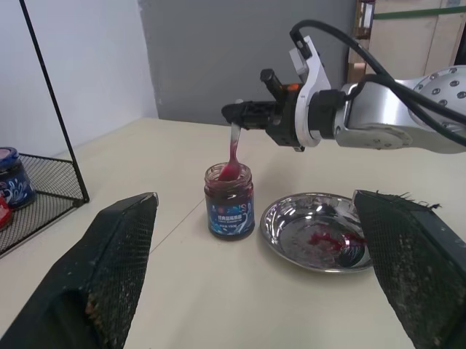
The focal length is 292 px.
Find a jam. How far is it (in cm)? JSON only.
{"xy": [229, 201], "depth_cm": 31.7}
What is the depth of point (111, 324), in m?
0.06
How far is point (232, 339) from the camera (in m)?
0.24
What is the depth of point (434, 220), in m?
0.07
